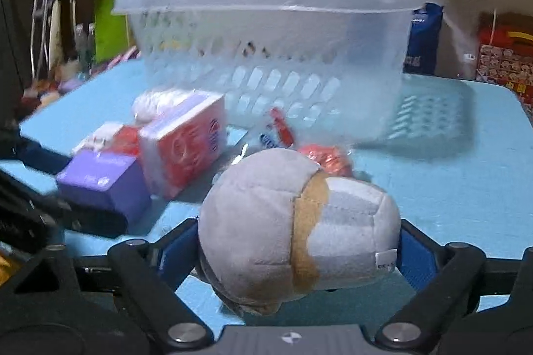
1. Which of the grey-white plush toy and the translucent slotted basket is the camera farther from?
The translucent slotted basket.
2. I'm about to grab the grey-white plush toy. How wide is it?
6.4 cm.
